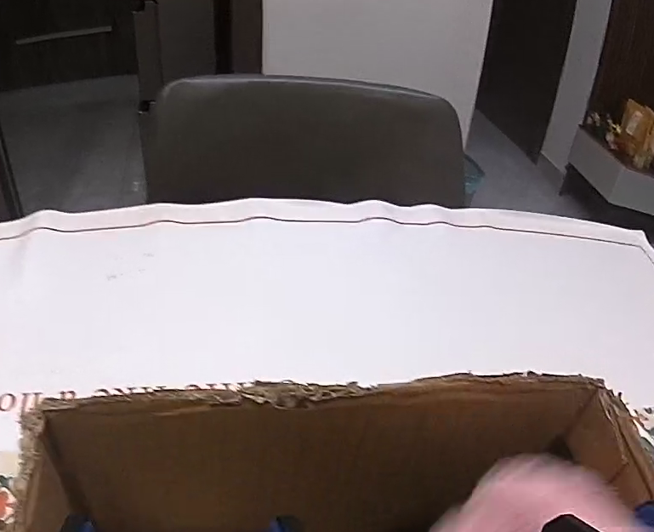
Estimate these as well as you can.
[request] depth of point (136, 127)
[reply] 2.47 m
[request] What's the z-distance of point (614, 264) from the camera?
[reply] 0.62 m
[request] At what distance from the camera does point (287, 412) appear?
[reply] 0.17 m
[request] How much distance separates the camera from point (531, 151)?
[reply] 2.93 m
